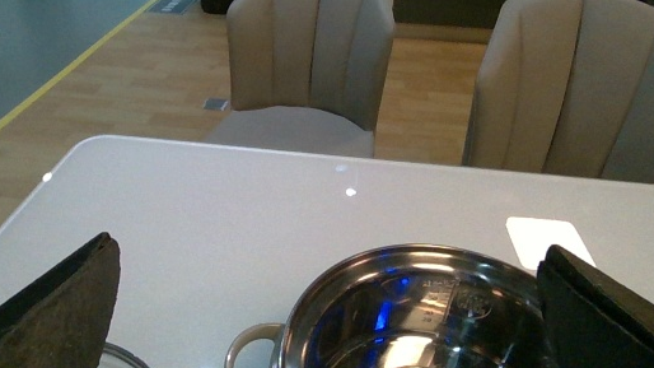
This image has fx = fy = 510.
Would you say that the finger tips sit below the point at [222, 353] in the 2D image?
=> No
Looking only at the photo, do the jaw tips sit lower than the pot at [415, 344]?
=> No
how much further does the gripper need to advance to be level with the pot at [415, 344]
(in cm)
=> 20.3 cm
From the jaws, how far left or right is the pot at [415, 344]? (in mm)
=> Right: 103 mm
